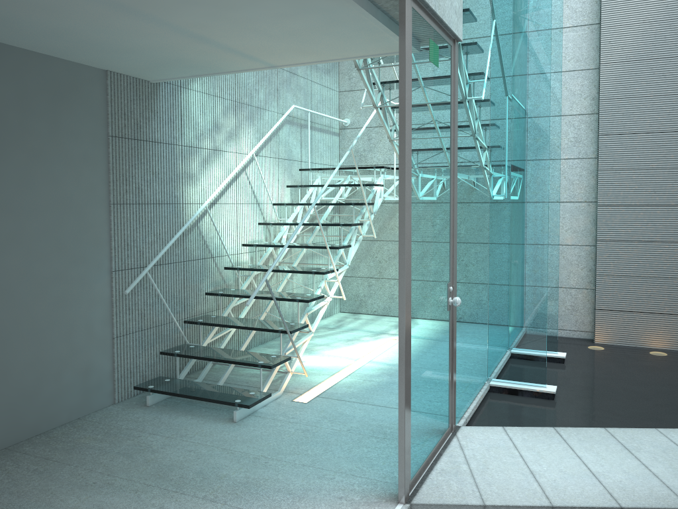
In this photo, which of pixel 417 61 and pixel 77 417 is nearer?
pixel 417 61

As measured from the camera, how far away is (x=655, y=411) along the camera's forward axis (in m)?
3.56

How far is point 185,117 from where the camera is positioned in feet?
13.5

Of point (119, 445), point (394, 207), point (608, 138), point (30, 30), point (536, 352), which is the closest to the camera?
point (30, 30)

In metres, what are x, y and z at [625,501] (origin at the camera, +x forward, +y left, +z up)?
(2.38, -1.16, -1.08)

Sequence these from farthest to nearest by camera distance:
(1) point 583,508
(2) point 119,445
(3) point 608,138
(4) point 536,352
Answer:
1. (3) point 608,138
2. (4) point 536,352
3. (2) point 119,445
4. (1) point 583,508

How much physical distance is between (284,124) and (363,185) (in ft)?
3.39

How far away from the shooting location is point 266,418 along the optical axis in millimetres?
3316

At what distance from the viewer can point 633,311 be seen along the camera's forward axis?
5.16 metres

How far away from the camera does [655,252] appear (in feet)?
16.6

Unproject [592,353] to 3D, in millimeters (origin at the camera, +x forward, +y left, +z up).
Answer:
(4941, -2138, -1005)

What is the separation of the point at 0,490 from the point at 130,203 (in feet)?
5.68

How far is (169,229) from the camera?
3986mm

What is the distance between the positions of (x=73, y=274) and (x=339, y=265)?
6.60 feet

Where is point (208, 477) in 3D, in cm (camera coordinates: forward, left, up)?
(260, 58, -108)

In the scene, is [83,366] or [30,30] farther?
[83,366]

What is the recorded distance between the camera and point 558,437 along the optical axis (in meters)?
3.03

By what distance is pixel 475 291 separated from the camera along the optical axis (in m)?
3.59

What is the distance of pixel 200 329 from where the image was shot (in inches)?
156

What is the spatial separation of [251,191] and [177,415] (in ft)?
6.78

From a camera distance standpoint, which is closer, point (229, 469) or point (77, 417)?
point (229, 469)

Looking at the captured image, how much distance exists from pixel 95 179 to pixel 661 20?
15.3 ft

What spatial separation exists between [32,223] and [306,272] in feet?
5.72
